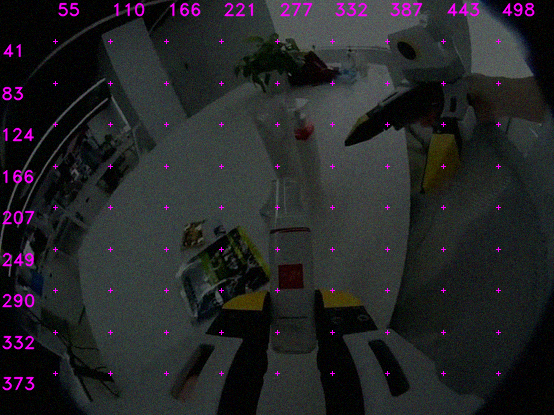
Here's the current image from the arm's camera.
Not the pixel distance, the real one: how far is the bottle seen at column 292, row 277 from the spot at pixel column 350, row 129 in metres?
0.468 m
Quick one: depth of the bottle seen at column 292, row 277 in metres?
0.100 m
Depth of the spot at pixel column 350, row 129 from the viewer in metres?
0.447 m
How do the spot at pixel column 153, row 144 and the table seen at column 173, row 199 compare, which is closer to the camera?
the table seen at column 173, row 199
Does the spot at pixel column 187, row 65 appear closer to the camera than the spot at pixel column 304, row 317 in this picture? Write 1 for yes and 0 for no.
0
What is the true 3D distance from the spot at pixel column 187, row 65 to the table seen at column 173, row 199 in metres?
3.163 m
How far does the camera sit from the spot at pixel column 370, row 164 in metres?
0.345 m
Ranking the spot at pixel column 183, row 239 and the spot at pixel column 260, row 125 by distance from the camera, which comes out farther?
the spot at pixel column 183, row 239
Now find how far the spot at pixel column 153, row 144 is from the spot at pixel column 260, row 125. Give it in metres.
2.912 m
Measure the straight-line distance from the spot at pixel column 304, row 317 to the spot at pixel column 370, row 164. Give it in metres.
0.345 m
